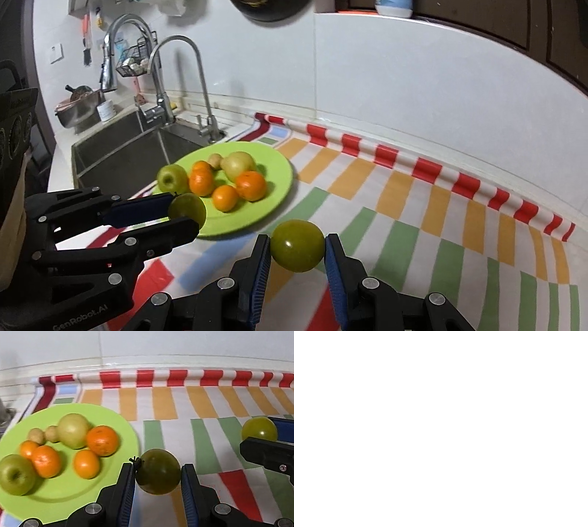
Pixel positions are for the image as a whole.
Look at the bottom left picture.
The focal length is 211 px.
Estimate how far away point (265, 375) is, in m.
0.44
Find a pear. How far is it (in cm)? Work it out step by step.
Pixel: (73, 425)
Opposite edges: (68, 447), (77, 413)
Span in the image = sqrt((77 - 68)^2 + (447 - 413)^2) = 35 px
Physical span: about 4.7 cm
Distance = focal length * physical span / span in the image = 211 * 4.7 / 35 = 28.3 cm
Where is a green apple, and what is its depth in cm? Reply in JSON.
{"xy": [16, 474], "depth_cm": 18.9}
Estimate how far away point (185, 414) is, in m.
0.36
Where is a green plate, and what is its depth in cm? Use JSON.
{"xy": [50, 492], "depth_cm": 22.2}
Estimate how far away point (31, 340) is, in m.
0.36
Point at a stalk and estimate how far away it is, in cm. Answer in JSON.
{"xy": [136, 461], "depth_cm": 12.1}
